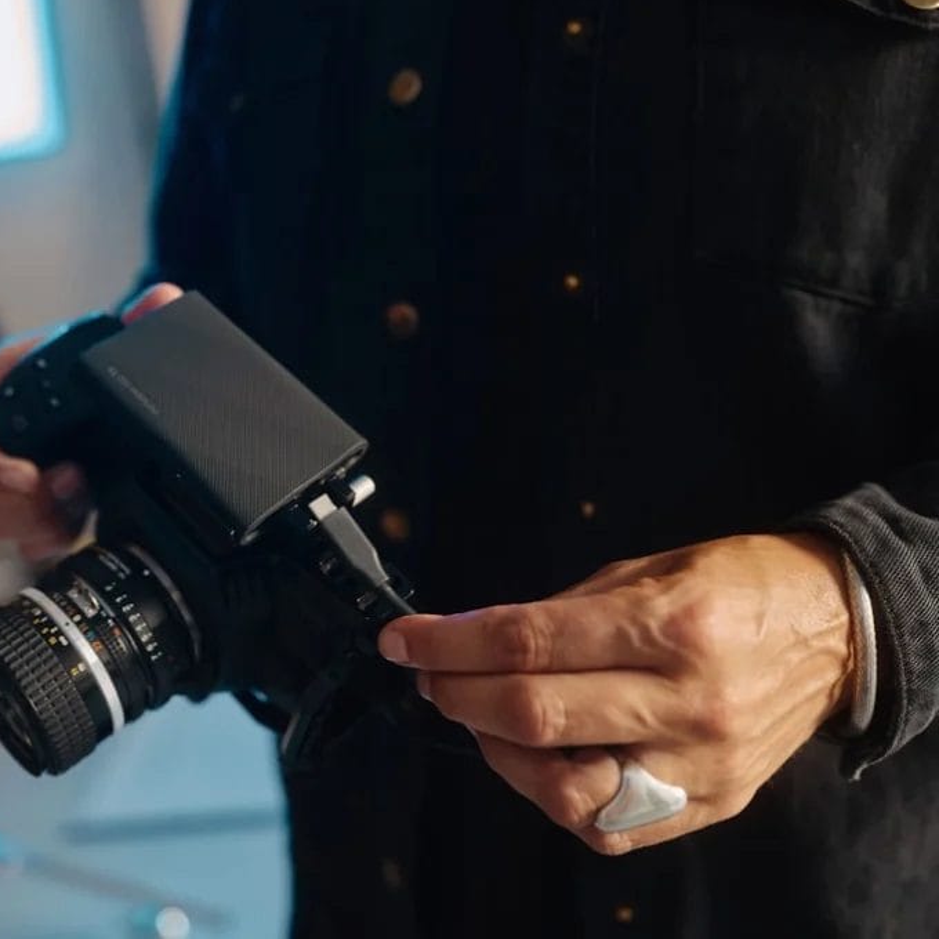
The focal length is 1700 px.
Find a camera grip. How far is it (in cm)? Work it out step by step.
Pixel: (47, 397)
Edges: (15, 456), (93, 314)
Size in pixels = √((93 - 15)² + (456 - 314)²) = 162 px
Real size ≈ 6.2 cm
Distance from the camera = focal length · real size / size in pixels = 1700 · 6.2 / 162 = 65.1 cm
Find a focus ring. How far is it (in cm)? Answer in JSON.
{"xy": [40, 685], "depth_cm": 59.6}
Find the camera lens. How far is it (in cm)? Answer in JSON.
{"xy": [78, 656], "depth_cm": 60.5}
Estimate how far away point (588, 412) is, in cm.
61.2
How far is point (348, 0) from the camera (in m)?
0.68
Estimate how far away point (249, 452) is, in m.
0.57
